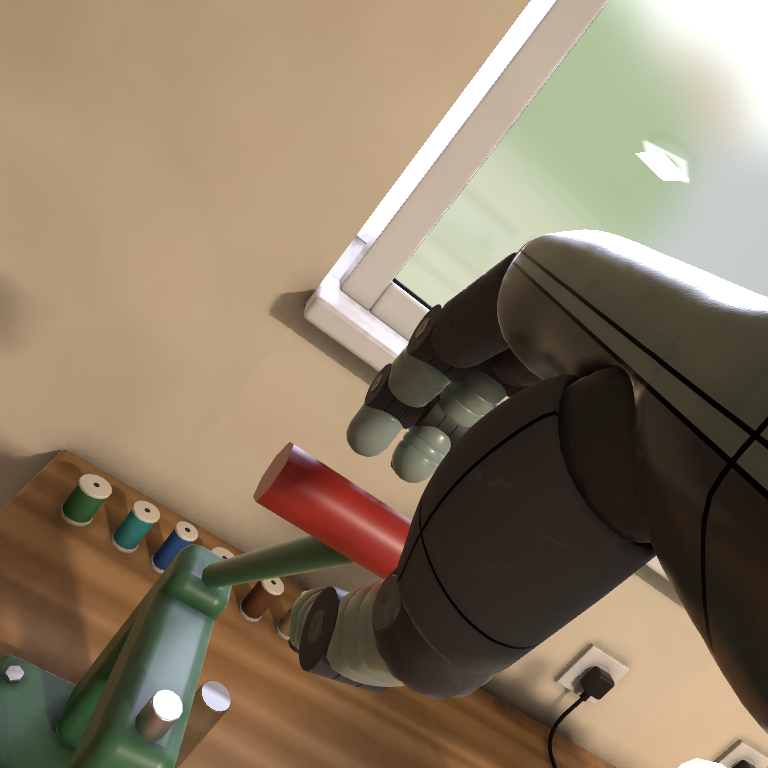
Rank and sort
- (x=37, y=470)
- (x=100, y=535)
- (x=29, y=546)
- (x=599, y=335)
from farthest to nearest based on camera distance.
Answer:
(x=37, y=470) → (x=100, y=535) → (x=29, y=546) → (x=599, y=335)

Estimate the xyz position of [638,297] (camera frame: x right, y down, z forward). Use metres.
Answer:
(0.042, -0.014, 0.097)

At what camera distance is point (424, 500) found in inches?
4.34

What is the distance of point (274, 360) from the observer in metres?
0.716

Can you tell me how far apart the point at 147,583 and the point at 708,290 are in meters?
0.665

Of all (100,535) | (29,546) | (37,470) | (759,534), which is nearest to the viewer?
(759,534)

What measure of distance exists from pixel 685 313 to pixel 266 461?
708 millimetres

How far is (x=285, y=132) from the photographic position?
2.086 ft

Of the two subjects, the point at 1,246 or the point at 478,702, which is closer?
the point at 1,246

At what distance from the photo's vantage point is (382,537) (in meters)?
0.199

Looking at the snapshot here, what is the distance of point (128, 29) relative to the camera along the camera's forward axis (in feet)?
1.947

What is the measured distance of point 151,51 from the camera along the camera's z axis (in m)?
0.601

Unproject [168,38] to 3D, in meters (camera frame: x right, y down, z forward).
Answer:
(-0.220, -0.352, 0.599)

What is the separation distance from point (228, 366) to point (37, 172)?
28.7 cm

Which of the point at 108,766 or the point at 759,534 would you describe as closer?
the point at 759,534

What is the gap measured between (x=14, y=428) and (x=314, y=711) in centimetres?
48.8

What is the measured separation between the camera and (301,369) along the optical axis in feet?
2.369

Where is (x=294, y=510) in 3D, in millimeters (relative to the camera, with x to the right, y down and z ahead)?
(-29, 41, 191)

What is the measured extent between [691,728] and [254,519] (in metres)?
0.810

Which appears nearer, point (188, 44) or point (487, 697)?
point (188, 44)

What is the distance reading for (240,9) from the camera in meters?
0.596

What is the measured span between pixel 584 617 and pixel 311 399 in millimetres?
533

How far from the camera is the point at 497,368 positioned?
205 millimetres
